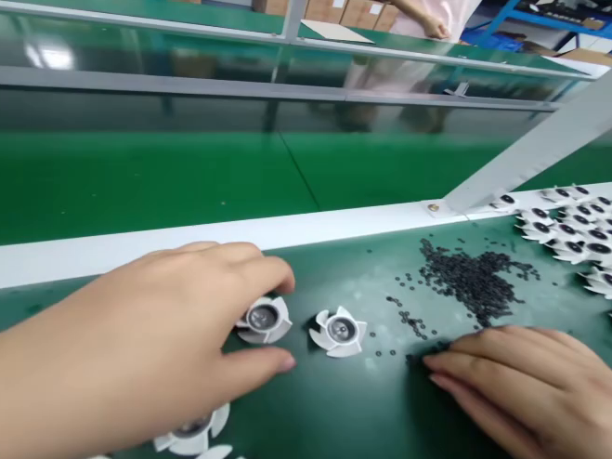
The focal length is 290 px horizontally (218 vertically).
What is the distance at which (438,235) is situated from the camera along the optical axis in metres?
0.30

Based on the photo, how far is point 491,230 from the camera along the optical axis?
33.0 cm

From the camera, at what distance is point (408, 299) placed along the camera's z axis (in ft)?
0.82

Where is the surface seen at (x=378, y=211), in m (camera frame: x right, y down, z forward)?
(0.076, -0.026, 0.305)

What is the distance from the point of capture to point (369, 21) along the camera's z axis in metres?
1.80

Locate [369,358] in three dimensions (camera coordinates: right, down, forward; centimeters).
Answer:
(4.2, 11.1, 21.7)

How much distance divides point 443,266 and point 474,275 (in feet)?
0.09

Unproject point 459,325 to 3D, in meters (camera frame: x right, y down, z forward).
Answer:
(0.118, 0.095, 0.248)

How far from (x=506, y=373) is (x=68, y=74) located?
96.2 cm

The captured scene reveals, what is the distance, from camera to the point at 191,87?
0.59 m

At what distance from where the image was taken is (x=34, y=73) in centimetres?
56.6

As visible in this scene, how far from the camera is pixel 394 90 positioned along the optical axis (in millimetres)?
1272

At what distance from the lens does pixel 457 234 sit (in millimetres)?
311

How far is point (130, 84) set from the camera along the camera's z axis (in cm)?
59.4
